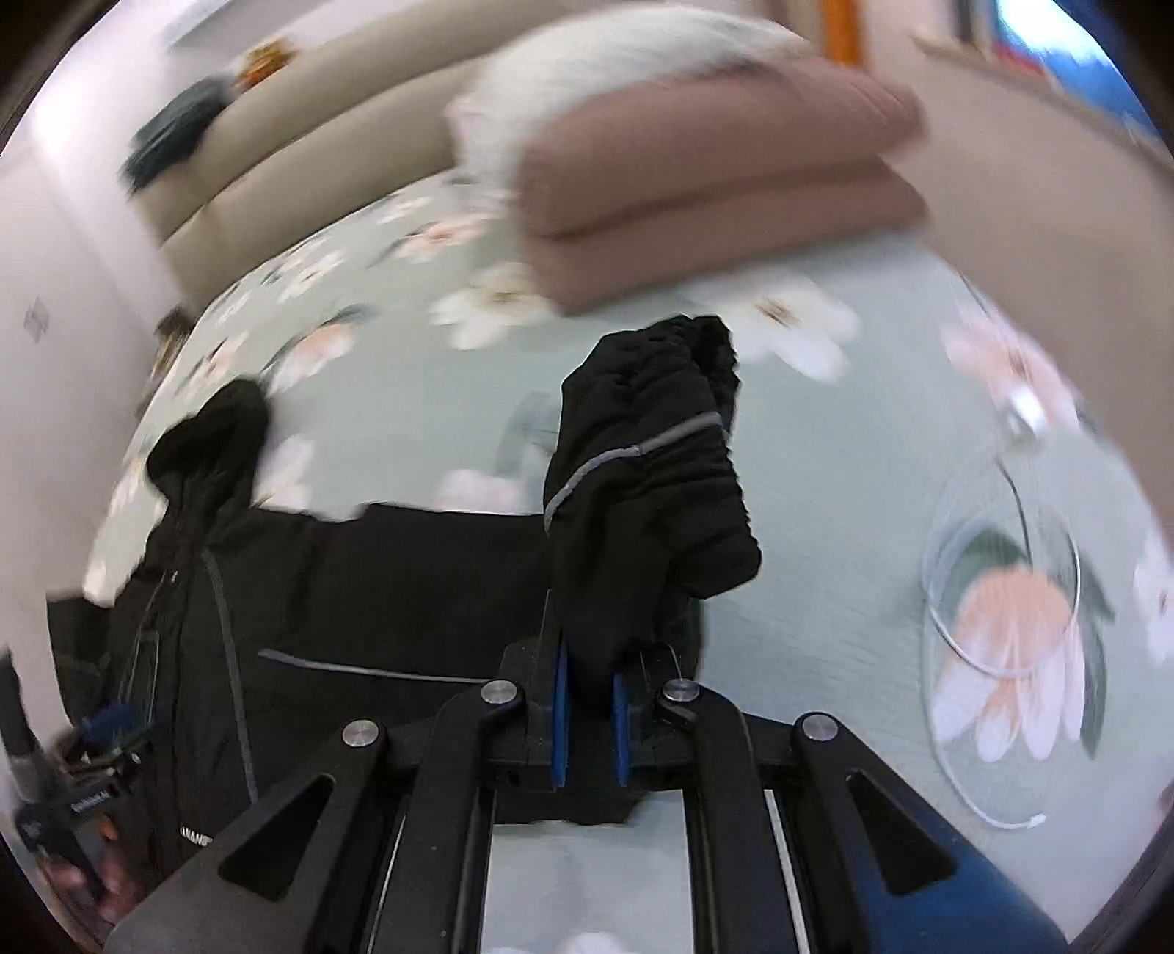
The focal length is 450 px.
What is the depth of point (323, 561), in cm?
33.5
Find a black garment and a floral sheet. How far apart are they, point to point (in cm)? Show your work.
Black garment: pixel (654, 525), depth: about 11.0 cm
Floral sheet: pixel (401, 339), depth: about 56.6 cm
Difference in the image plane: about 34.8 cm
Depth difference = 56.6 - 11.0 = 45.6 cm
Straight-line distance = sqrt(difference in the image plane^2 + depth difference^2) = sqrt(34.8^2 + 45.6^2) = 57.4 cm
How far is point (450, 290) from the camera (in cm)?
61.8
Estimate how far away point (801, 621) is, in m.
0.265
